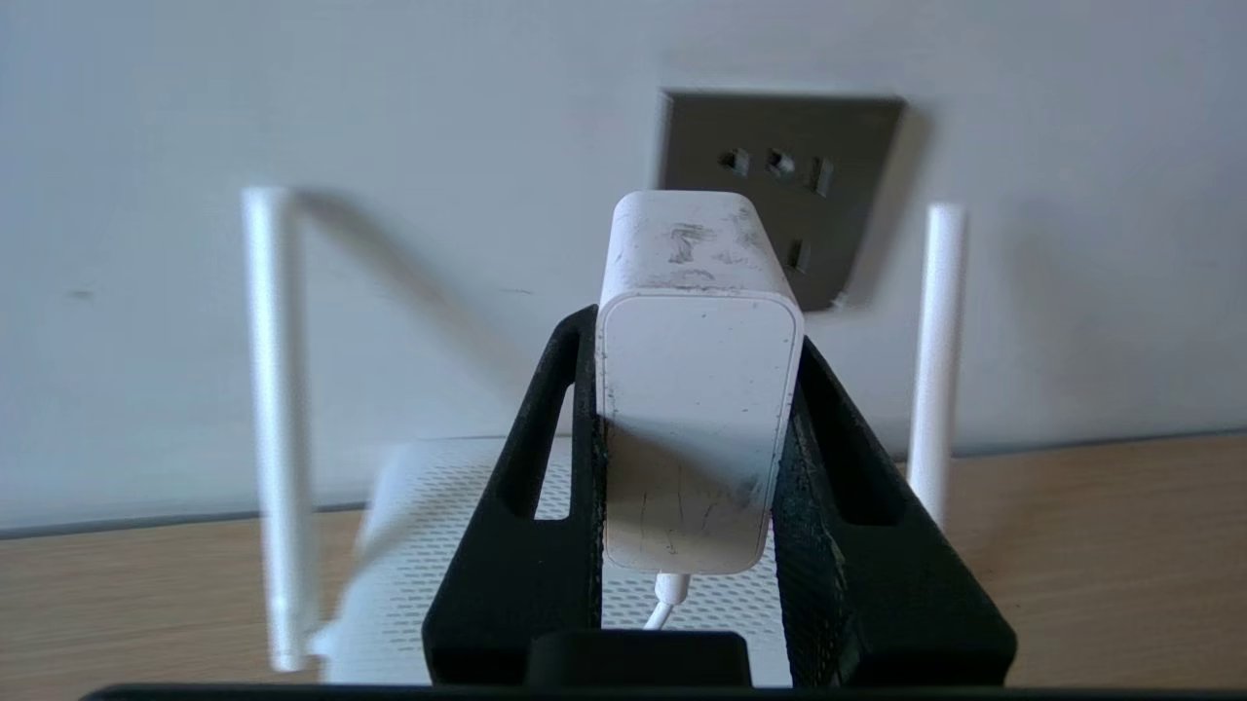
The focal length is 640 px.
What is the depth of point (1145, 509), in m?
0.334
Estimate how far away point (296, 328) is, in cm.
22.2
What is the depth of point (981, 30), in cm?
21.6
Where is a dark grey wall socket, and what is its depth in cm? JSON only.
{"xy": [785, 149], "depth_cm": 22.2}
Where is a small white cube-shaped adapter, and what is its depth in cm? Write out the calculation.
Position in the image: (699, 313)
Edges: (596, 376), (793, 388)
Size in pixels = √((793 − 596)² + (388 − 376)²) = 197 px
Physical size ≈ 3.1 cm
Distance from the camera = focal length × physical size / size in pixels = 640 × 3.1 / 197 = 10.1 cm
